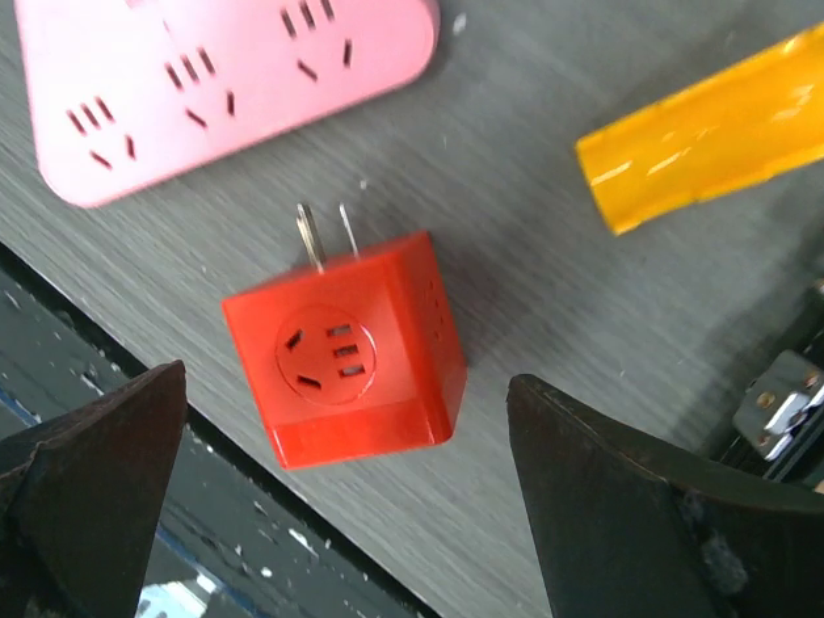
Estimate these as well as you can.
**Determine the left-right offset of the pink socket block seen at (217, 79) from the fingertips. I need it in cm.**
Left by 4.1 cm.

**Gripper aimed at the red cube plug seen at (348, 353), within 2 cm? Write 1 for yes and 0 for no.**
1

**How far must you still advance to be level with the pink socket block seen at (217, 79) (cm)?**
About 9.0 cm.

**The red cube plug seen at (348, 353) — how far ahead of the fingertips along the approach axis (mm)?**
About 15 mm.

